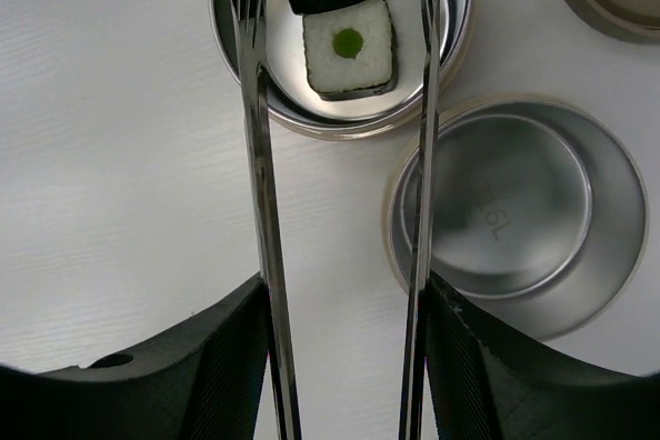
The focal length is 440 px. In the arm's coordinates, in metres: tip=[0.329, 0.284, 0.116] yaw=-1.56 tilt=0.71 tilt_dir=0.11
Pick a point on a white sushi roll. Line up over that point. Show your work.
White sushi roll: at (349, 39)
Spot straight below the gripper: (361, 225)
Offset right in the image ~ -0.005 m
Offset up in the image ~ 0.093 m
Image right, in the arm's axes = (cos(yaw), sin(yaw)) = (cos(-1.56), sin(-1.56)) = (0.011, -1.000)
Image up, in the arm's axes = (-sin(yaw), cos(yaw)) = (1.000, 0.011)
Move = offset right * image right + offset up * image up = -0.005 * (0.011, -1.000) + 0.093 * (1.000, 0.011) = (0.093, 0.006) m
New position = tip + move = (0.329, 0.284) + (0.093, 0.006) = (0.422, 0.290) m
Distance to move = sqrt(0.093**2 + 0.006**2) = 0.093 m
Lined up to begin with (within 0.02 m)? 0.093 >= 0.02, so no
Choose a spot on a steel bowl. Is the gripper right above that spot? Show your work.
Steel bowl: at (539, 233)
Spot straight below the gripper: (361, 225)
Offset right in the image ~ 0.095 m
Offset up in the image ~ -0.001 m
Image right, in the arm's axes = (cos(yaw), sin(yaw)) = (cos(-1.56), sin(-1.56)) = (0.011, -1.000)
Image up, in the arm's axes = (-sin(yaw), cos(yaw)) = (1.000, 0.011)
Move = offset right * image right + offset up * image up = 0.095 * (0.011, -1.000) + (-0.001) * (1.000, 0.011) = (0.000, -0.095) m
New position = tip + move = (0.329, 0.284) + (0.000, -0.095) = (0.329, 0.189) m
Distance to move = sqrt(0.000**2 + (-0.095)**2) = 0.095 m
Lined up (within 0.02 m)? 0.095 >= 0.02, so no
